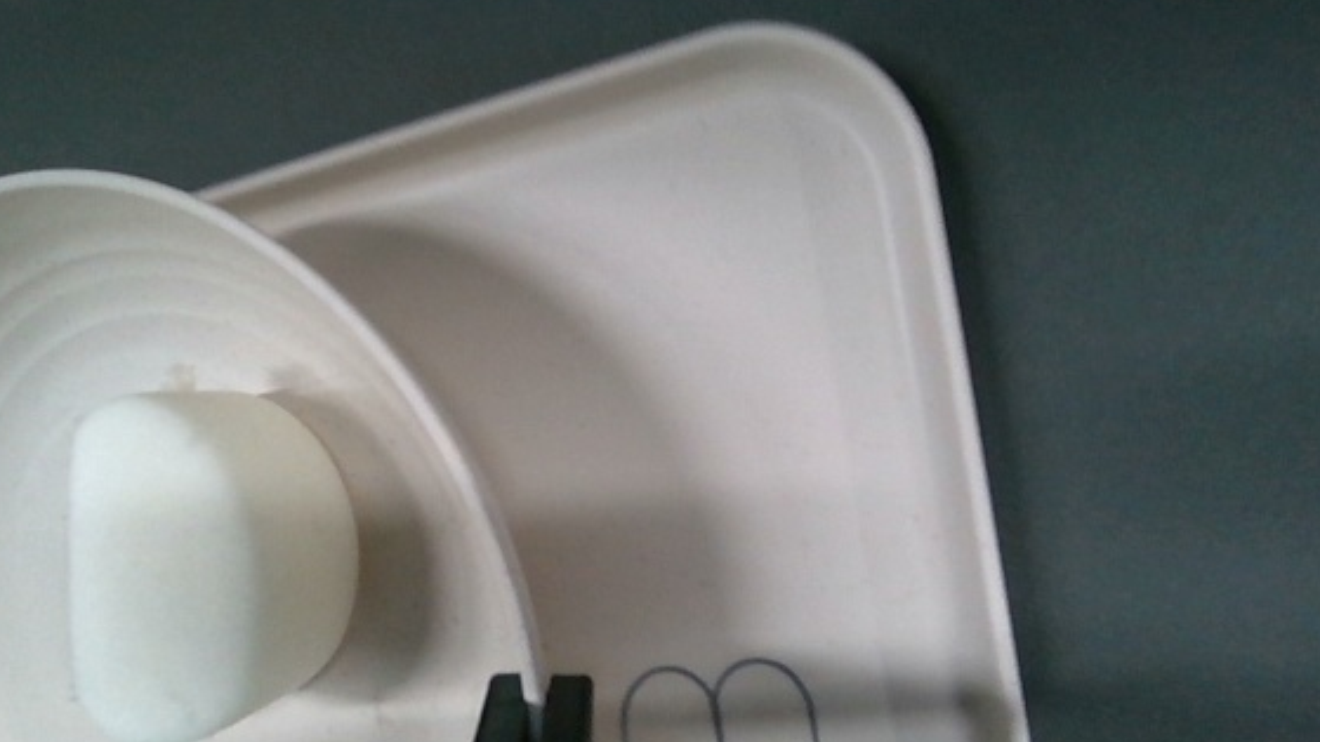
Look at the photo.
Q1. Seen through the back of a slide of this image, which side holds the bun, right or left?
1: left 2: right
A1. 2: right

Q2. To drop the bun out of the shot soonest, which way should the camera pan, left or right?
1: right 2: left
A2. 1: right

